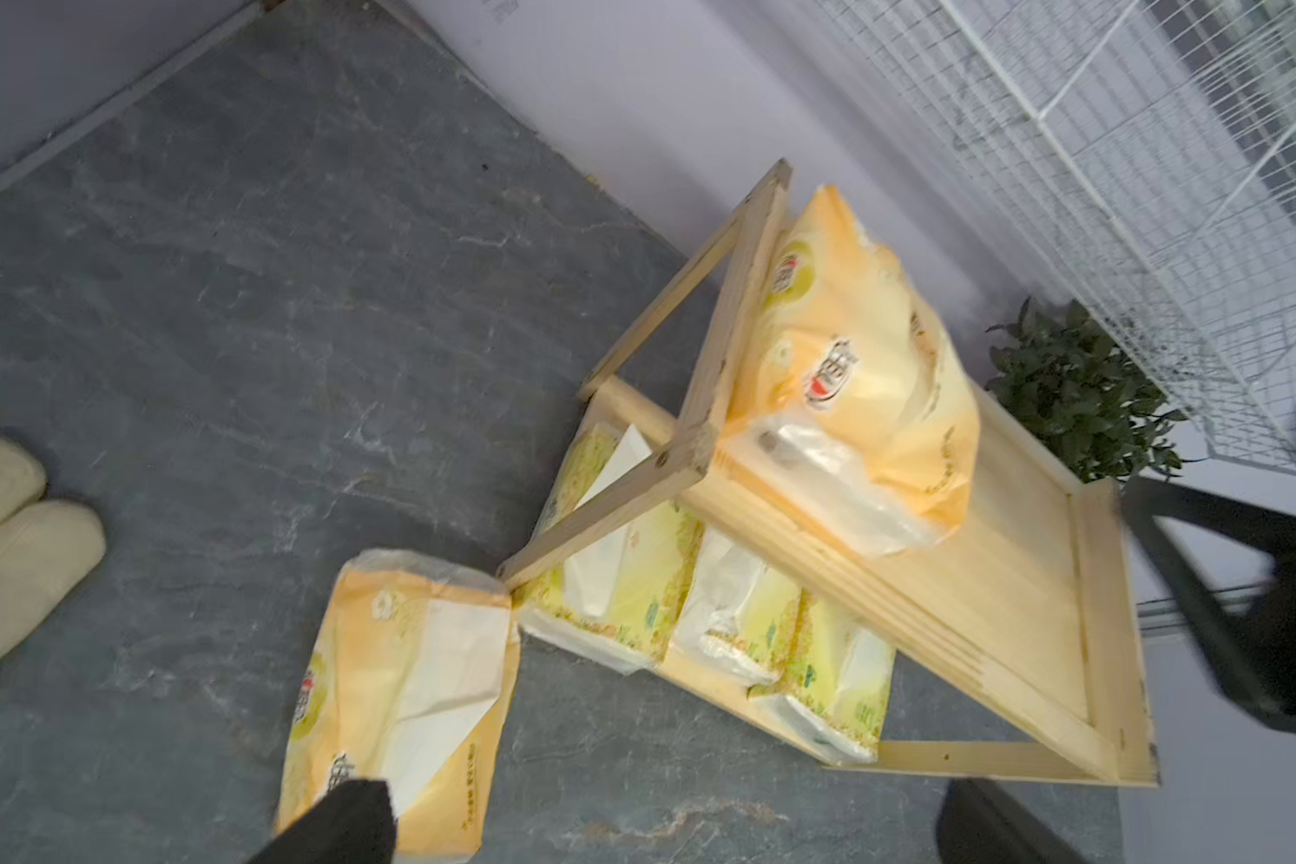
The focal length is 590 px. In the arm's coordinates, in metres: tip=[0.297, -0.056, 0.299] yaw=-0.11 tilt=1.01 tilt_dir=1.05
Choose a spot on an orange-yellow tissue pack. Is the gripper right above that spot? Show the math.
Orange-yellow tissue pack: pixel (852, 411)
Spot straight below the gripper: (374, 774)
Offset right in the picture ≈ 0.105 m
Offset up in the picture ≈ 0.116 m
Picture right, in the arm's axes = (cos(yaw), sin(yaw)) = (cos(-0.11), sin(-0.11)) = (0.994, -0.110)
Picture up, in the arm's axes = (-sin(yaw), cos(yaw)) = (0.110, 0.994)
Move = offset right * picture right + offset up * picture up = 0.105 * (0.994, -0.110) + 0.116 * (0.110, 0.994) = (0.117, 0.104) m
Goal = tip + move = (0.297, -0.056) + (0.117, 0.104) = (0.414, 0.048) m
Distance to move = sqrt(0.117^2 + 0.104^2) = 0.157 m
Lined up (within 0.02 m)? 0.157 >= 0.02, so no
